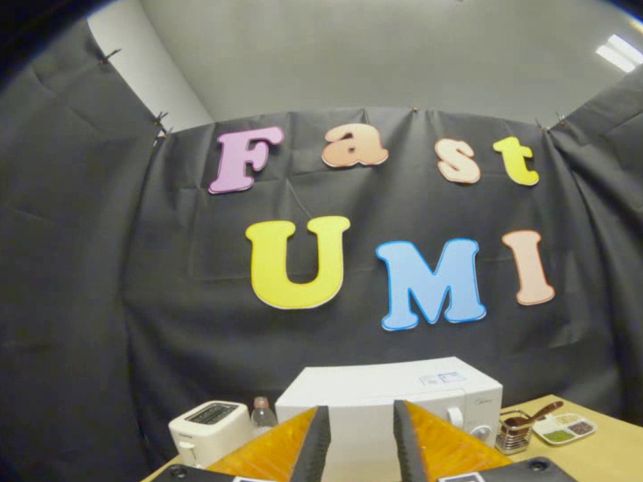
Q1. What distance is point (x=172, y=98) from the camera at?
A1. 78.5 in

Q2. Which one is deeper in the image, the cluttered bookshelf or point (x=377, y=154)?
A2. not in the image

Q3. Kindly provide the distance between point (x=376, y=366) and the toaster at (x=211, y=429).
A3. 17.7 in

